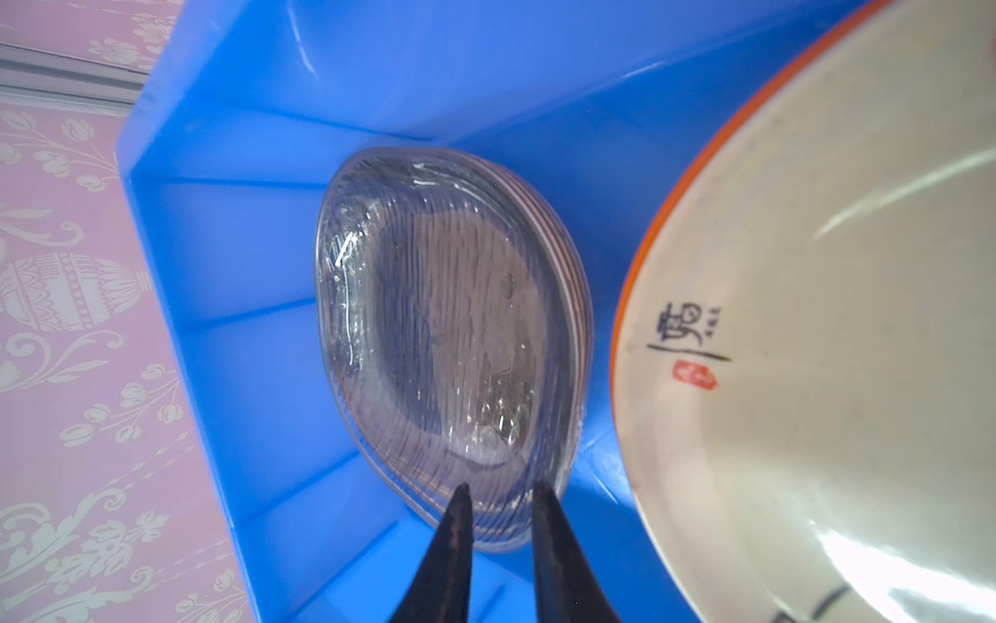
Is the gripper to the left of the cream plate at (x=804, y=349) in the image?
yep

